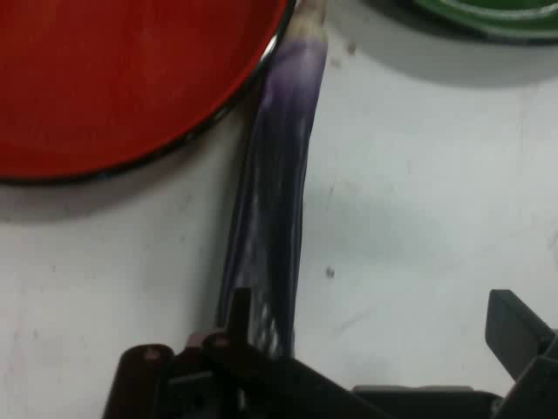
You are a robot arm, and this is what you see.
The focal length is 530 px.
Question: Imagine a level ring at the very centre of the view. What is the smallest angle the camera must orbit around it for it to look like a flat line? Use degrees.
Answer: 79

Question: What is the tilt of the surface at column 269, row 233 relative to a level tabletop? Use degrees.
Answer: 21

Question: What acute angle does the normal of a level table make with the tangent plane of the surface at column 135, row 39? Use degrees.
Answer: 89

